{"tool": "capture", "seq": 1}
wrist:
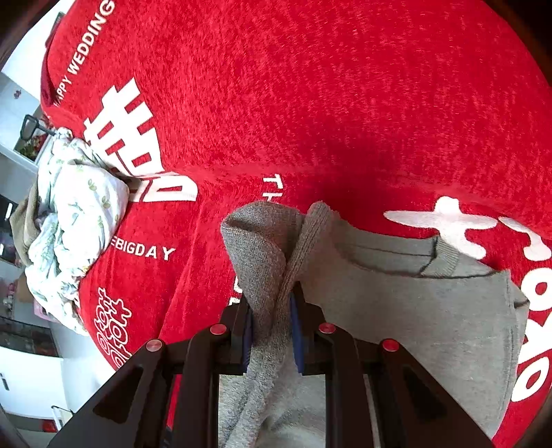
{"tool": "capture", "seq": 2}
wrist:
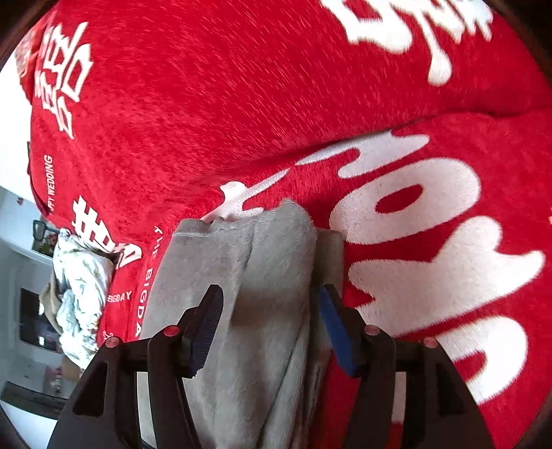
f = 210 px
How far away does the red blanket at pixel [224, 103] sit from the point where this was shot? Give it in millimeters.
~152 mm
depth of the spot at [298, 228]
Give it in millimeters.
~151 mm
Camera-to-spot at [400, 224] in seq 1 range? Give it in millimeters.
~222 mm
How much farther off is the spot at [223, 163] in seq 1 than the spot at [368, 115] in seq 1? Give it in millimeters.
~125 mm
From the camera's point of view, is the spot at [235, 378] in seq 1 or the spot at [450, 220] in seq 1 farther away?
The spot at [450, 220] in seq 1
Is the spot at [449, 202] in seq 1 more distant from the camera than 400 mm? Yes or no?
No
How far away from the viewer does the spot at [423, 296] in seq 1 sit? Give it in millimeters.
~171 mm
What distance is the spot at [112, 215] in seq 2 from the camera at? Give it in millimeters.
~349 mm
